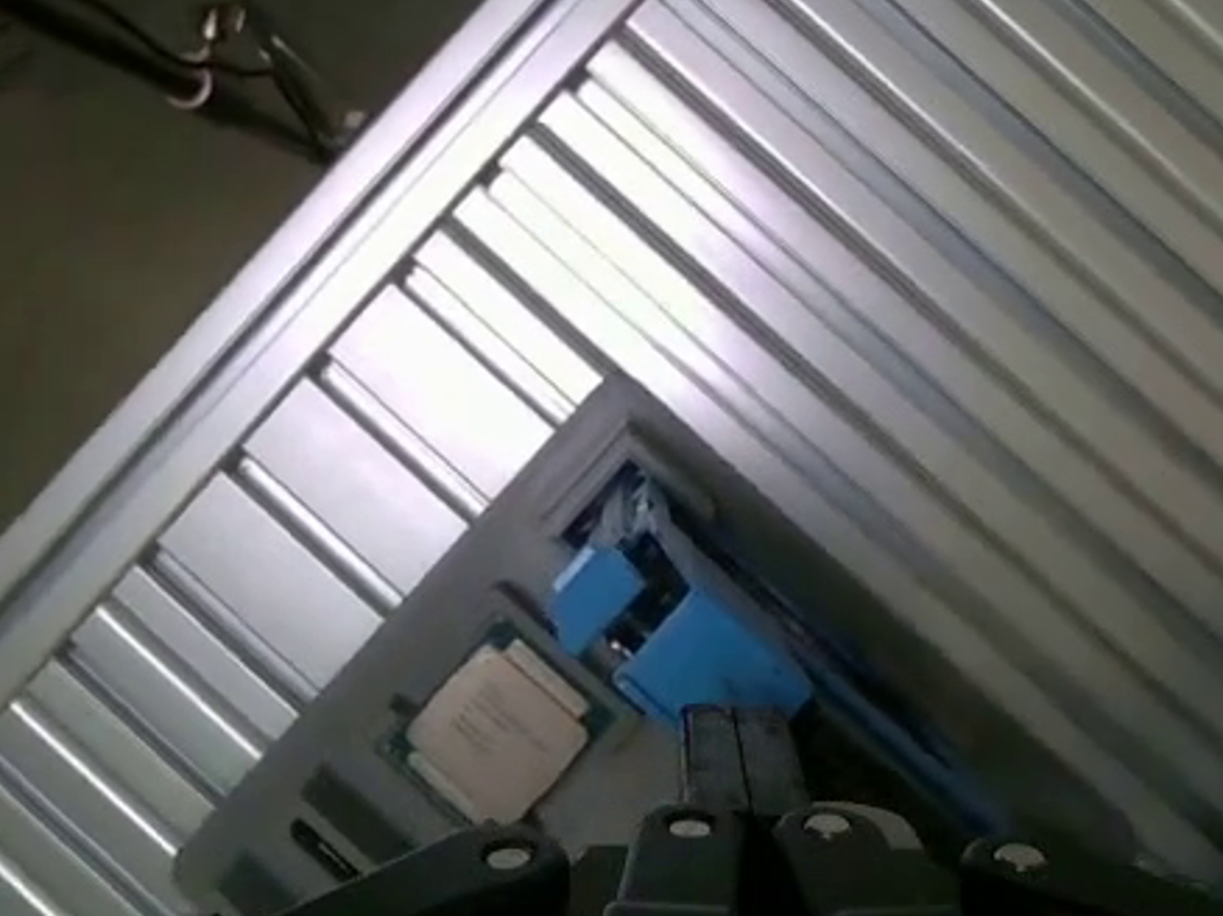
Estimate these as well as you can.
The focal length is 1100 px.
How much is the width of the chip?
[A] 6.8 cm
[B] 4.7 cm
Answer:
B
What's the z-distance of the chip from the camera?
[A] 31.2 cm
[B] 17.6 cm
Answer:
A
